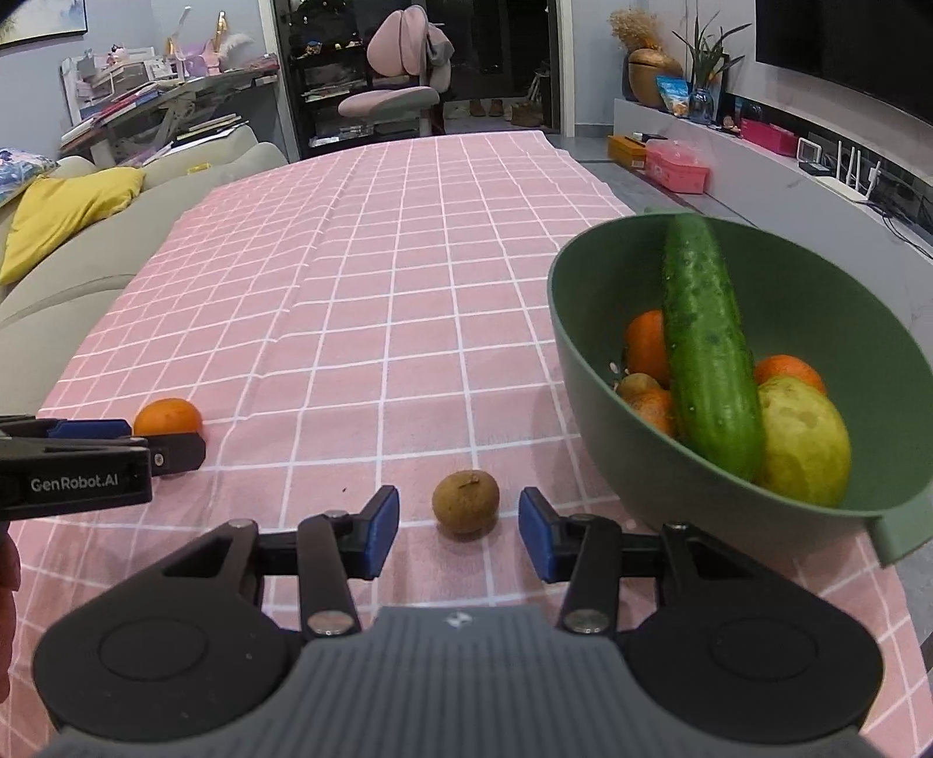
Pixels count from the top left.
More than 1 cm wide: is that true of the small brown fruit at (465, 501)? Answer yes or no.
yes

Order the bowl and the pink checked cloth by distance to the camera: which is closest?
the bowl

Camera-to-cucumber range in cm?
approximately 13.0 cm

